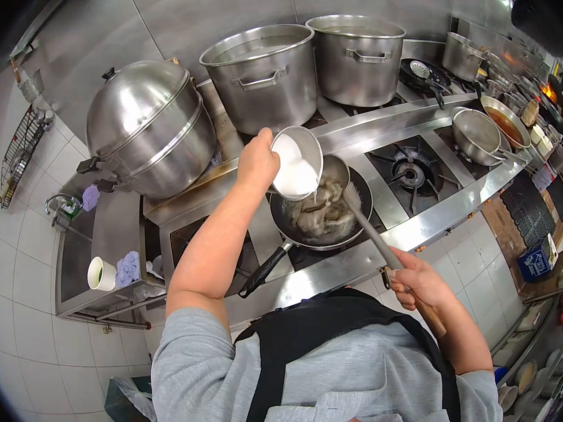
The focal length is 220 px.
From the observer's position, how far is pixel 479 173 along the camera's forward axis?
60.8 centimetres

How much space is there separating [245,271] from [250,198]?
1.164ft

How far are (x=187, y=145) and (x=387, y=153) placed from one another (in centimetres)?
71.5

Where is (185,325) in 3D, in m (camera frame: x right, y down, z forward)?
(-0.119, 0.138, 0.219)

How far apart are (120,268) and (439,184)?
119.0cm

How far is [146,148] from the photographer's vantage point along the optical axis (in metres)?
0.517

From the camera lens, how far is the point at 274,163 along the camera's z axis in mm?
370

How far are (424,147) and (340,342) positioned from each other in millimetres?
846

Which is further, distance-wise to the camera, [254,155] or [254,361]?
[254,155]

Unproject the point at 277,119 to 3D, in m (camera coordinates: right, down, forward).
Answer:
(-0.014, -0.317, 0.703)

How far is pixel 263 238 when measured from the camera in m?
0.675

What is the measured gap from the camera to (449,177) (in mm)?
630

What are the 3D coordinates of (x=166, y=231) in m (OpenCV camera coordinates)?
(-0.447, 0.076, 0.759)

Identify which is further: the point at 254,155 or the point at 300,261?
the point at 300,261

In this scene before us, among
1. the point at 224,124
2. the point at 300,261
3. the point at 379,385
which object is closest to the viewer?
the point at 379,385

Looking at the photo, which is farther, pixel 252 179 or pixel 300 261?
pixel 300 261

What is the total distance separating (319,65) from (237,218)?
2.222 ft

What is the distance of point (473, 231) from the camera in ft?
3.885

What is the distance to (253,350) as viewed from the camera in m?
0.215

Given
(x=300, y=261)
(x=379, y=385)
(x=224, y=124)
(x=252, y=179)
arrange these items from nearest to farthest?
(x=379, y=385), (x=252, y=179), (x=300, y=261), (x=224, y=124)

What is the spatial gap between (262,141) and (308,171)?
0.588ft

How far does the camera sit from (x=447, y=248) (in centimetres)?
119.3

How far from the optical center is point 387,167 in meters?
0.714
